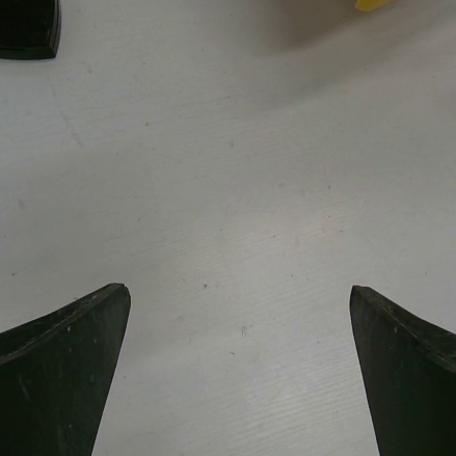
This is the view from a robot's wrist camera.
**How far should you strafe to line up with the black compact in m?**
0.174 m to the left

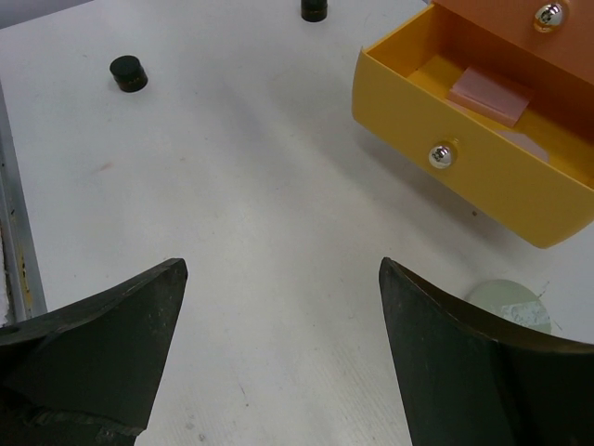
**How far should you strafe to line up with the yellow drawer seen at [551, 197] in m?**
0.191 m to the right

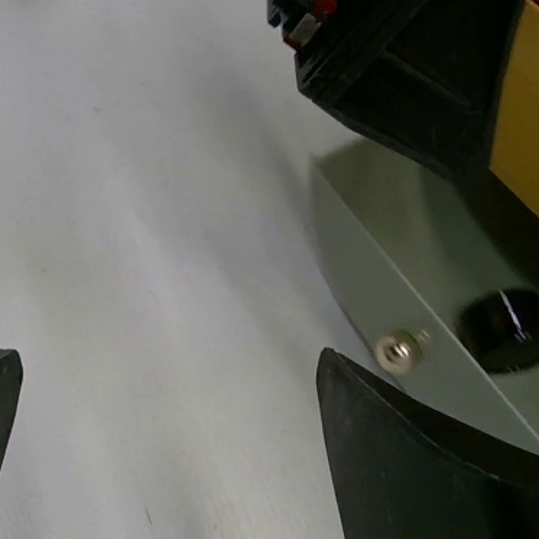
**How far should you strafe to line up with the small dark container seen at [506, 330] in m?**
0.178 m to the right

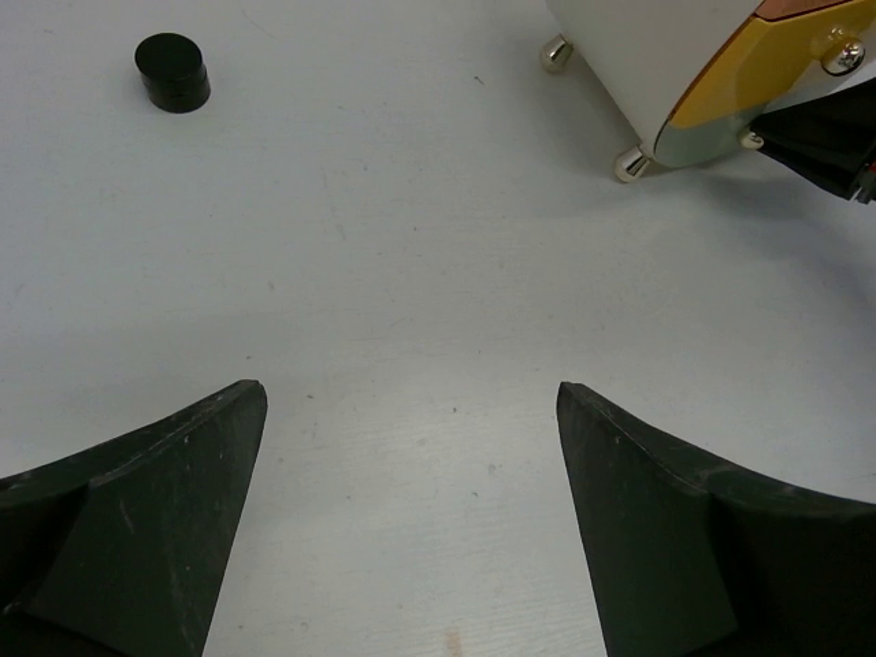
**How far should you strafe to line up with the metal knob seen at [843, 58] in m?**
0.259 m to the right

